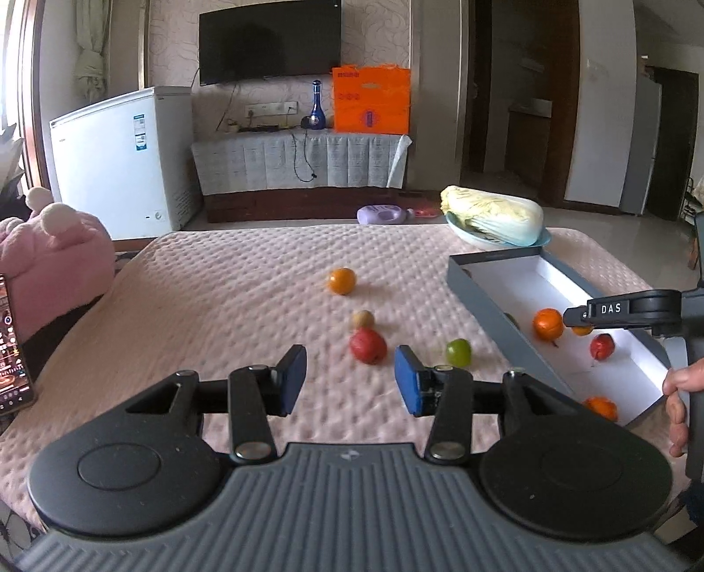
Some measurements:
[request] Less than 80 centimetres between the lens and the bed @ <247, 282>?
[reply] Yes
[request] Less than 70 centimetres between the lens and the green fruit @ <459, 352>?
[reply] Yes
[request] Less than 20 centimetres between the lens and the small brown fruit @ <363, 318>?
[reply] No
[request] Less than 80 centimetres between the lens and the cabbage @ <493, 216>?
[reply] Yes
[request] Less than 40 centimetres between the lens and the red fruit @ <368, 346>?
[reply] Yes
